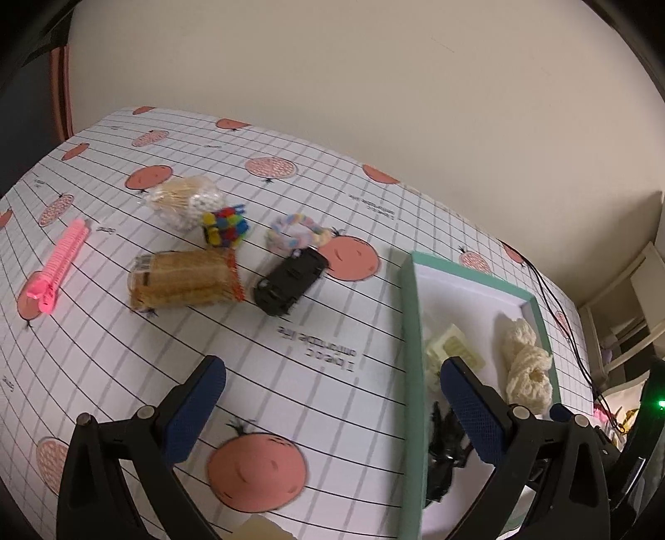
Q: Along the viewing direction, how far away is the spot at pixel (x=321, y=204)? [m] Tell me briefly.
A: The camera is 0.307 m from the spot at pixel (x=321, y=204).
Q: Quick one: the spot at pixel (x=244, y=428) or the spot at pixel (x=289, y=163), which is farther out from the camera? Tell me briefly.
A: It's the spot at pixel (x=289, y=163).
Q: How much farther away does the spot at pixel (x=407, y=219) sit than the spot at pixel (x=459, y=310)? [m] Tell me briefly.
A: Roughly 0.076 m.
Q: Give the 3D distance separating the spot at pixel (x=459, y=310) and the spot at pixel (x=289, y=163). [m] Tell me briefly.
A: My estimate is 0.307 m.
Q: Taking depth into account, what's the distance between the spot at pixel (x=280, y=370) and the spot at pixel (x=353, y=390)? [m] Tell me briefly.
A: Straight line: 0.059 m.
Q: What's the distance to the spot at pixel (x=353, y=390) from the camera position? [m] Tell me briefly.
A: Its depth is about 0.190 m.
Q: depth from camera for the spot at pixel (x=280, y=370)
[m] Tell me briefly.
A: Depth: 0.184 m.
